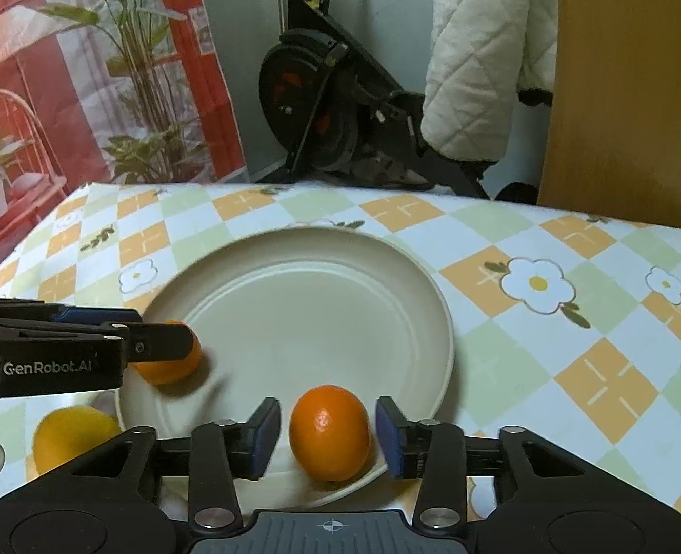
### How much distance lies between pixel x=66, y=415 and pixel x=95, y=266, point to point? Measure in inches.
9.0 in.

### What's the depth of pixel x=66, y=465 in this frame? Measure in inches.
2.3 in.

### Pick the nearer of pixel x=347, y=174 and pixel x=66, y=415.
Pixel x=66, y=415.

### Between pixel x=502, y=288 and pixel x=95, y=266, what's closest to the camera?
Pixel x=502, y=288.

### Pixel x=480, y=130 and pixel x=231, y=152: which one is nearer to the camera?
Pixel x=480, y=130.

